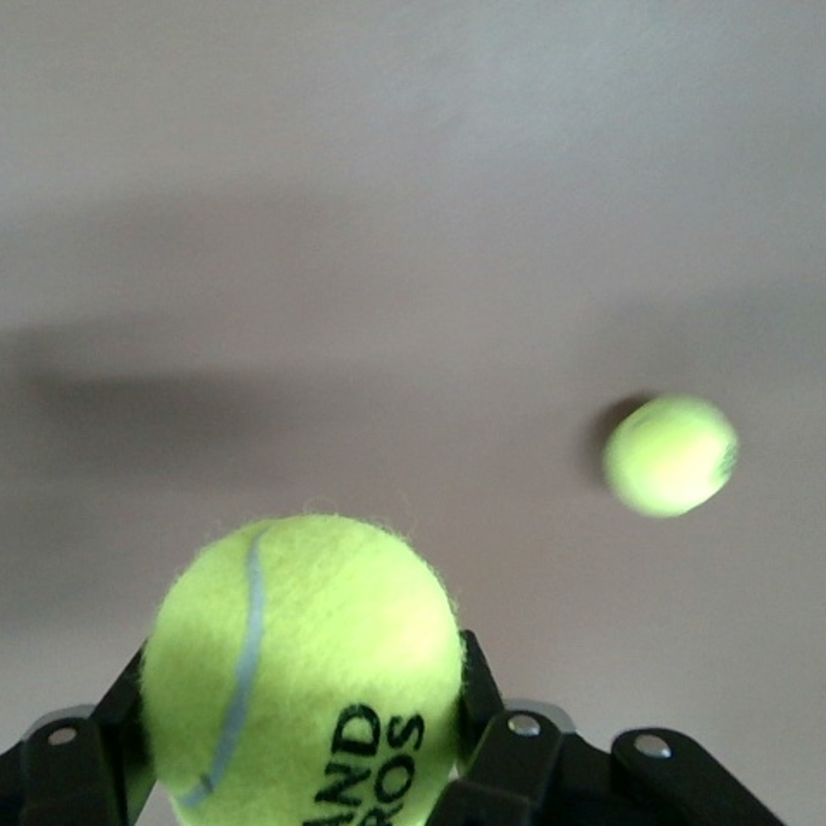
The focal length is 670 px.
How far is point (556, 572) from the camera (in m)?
0.483
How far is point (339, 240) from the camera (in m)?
0.390
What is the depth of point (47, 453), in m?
0.433
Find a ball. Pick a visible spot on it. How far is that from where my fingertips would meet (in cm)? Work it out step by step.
Where the fingertips would meet: at (311, 658), depth ≈ 16.4 cm
Ball: at (303, 658), depth ≈ 10.9 cm
Forward = object depth - fingertip depth = 10.9 - 16.4 = -5.5 cm
Right of the fingertips ≈ 0.2 cm
Down from the fingertips ≈ -2.0 cm
Total distance = sqrt(forward^2 + right^2 + down^2) = sqrt((-5.5)^2 + 0.2^2 + (-2.0)^2) = 5.9 cm
